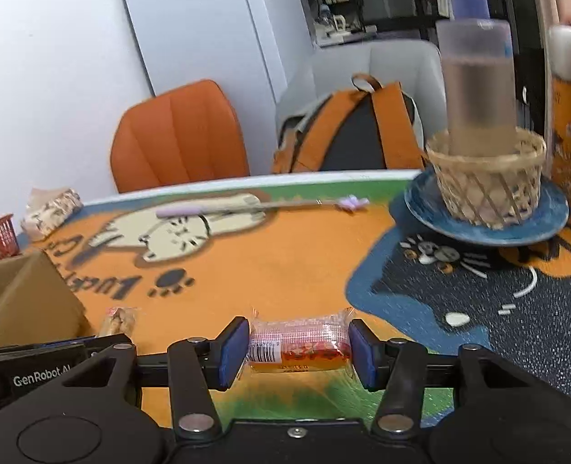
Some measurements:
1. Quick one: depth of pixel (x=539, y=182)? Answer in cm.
22.3 centimetres
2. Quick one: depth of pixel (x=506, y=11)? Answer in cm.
194.7 centimetres
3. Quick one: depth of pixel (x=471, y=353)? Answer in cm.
8.0 centimetres
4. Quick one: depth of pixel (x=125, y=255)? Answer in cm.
41.2 centimetres
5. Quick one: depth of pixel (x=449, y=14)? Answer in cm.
172.0 centimetres
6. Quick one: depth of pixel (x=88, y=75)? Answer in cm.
91.1 centimetres
